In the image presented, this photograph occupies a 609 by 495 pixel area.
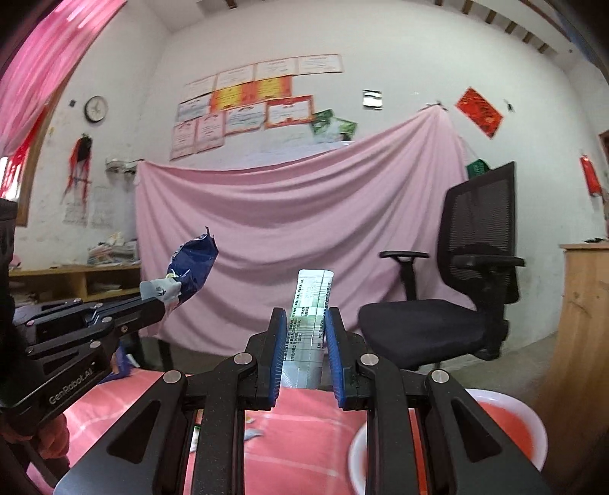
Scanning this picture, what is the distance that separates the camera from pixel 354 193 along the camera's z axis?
107.8 centimetres

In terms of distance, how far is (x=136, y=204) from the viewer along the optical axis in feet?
3.71

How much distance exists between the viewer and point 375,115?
109.7 cm

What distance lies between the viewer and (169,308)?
15.9 cm

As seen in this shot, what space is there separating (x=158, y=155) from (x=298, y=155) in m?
0.98

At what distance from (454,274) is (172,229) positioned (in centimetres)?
139.6

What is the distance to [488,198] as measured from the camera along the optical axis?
603 mm

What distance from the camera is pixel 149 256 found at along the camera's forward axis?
3.665ft

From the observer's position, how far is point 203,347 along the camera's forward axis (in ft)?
3.59

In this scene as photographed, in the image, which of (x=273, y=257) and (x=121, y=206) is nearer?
(x=273, y=257)

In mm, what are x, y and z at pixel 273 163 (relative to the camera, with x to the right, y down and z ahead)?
(-153, -480, 1169)

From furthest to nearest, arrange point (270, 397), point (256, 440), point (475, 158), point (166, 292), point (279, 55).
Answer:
point (279, 55) > point (475, 158) > point (256, 440) > point (166, 292) > point (270, 397)

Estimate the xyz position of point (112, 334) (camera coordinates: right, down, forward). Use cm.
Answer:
(-11.5, 4.9, 10.1)

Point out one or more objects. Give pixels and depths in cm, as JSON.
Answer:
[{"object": "pink checked tablecloth", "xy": [305, 438], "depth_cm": 23.1}, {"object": "white sachet", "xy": [310, 305], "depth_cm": 13.4}]

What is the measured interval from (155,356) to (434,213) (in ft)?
6.18

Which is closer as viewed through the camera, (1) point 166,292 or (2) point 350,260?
(1) point 166,292

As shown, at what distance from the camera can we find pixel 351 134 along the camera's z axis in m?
1.11

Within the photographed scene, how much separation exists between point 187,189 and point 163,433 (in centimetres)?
132.5
